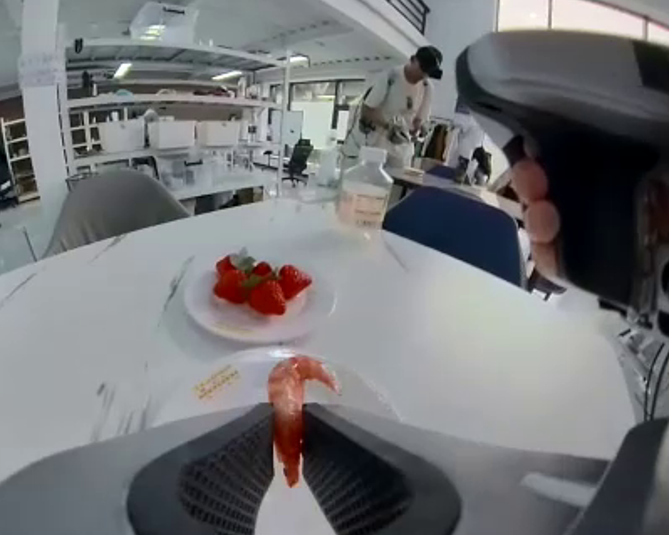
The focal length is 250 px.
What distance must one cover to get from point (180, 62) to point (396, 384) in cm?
294.1

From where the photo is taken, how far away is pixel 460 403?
18.8cm

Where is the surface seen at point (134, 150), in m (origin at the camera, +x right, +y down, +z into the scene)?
(-1.410, -0.894, 1.411)

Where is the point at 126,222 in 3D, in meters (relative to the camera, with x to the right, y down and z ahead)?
(-0.541, -0.130, 0.529)

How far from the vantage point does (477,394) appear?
0.20 metres

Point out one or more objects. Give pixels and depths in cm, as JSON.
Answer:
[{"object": "strawberries", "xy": [257, 284], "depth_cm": 23.1}]

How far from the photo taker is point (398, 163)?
1.77m

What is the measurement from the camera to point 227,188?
2213 mm

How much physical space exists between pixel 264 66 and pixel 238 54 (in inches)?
16.67

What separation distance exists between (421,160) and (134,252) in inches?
157.35

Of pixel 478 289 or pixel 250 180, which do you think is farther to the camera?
pixel 250 180

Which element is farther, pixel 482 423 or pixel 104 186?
pixel 104 186

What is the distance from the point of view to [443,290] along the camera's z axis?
0.33 meters

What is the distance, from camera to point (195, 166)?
1.96 meters

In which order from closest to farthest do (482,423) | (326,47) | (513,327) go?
(482,423)
(513,327)
(326,47)

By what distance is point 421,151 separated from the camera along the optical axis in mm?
4236

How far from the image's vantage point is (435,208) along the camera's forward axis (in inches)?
26.29

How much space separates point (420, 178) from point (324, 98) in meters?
5.30
